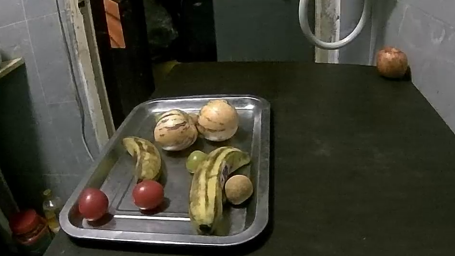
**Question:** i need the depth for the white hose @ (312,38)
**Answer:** 80.3 centimetres from the camera.

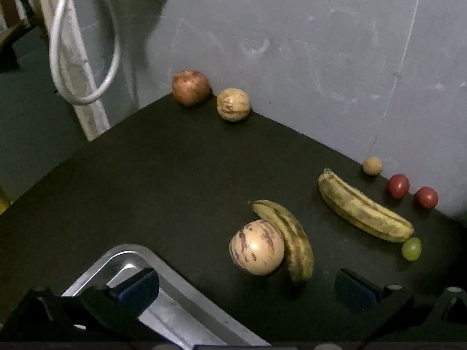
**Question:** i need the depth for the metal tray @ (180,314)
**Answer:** 23.9 centimetres from the camera.

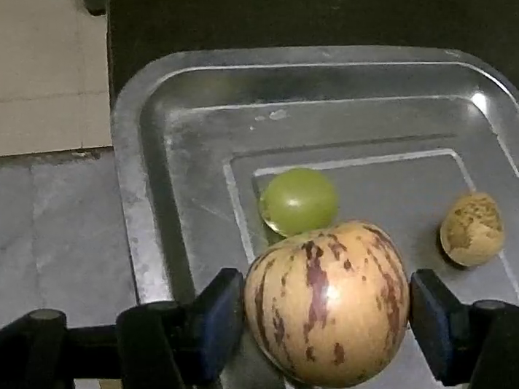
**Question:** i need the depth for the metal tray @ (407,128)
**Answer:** 25.5 centimetres from the camera.

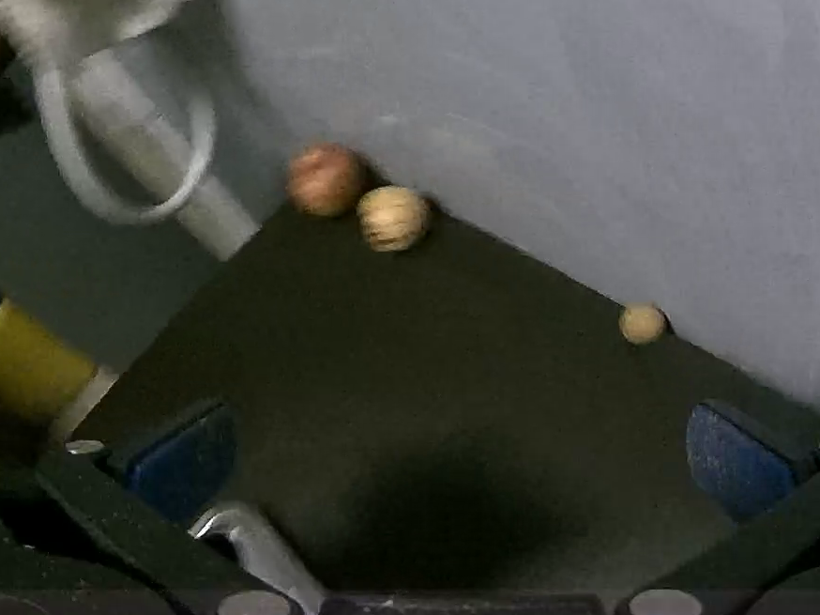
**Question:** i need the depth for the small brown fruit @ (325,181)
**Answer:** 59.6 centimetres from the camera.

